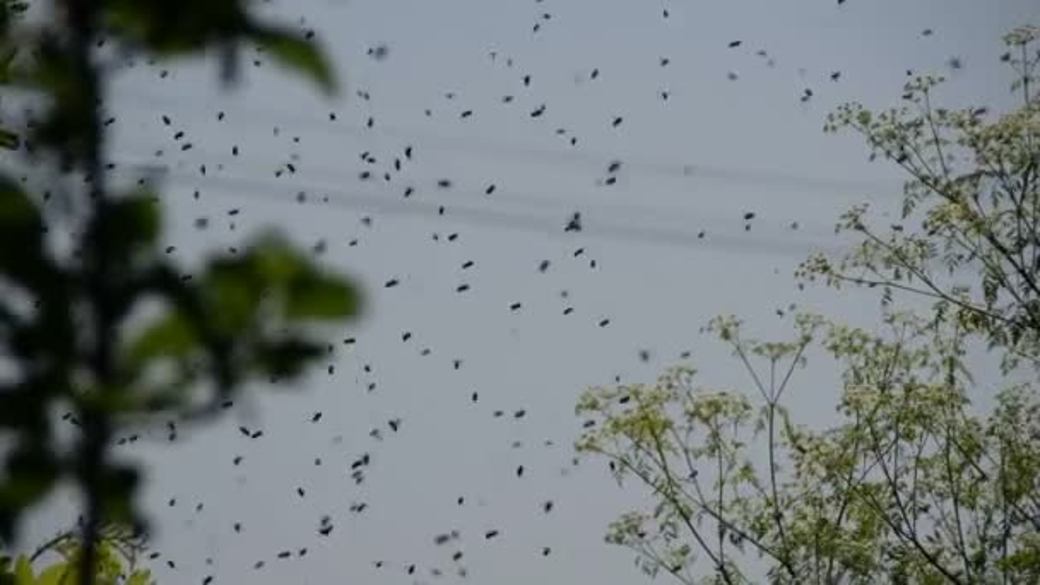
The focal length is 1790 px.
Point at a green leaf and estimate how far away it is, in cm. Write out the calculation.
Position in the image: (296, 55)
Edge pixels: (254, 29), (336, 82)
Size in pixels = √((336 - 254)² + (82 - 29)²) = 98 px
Physical size ≈ 4.0 cm
Distance from the camera = focal length · physical size / size in pixels = 1790 · 4.0 / 98 = 73.1 cm
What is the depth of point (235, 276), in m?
0.694
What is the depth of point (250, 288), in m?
0.694
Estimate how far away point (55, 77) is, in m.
0.700
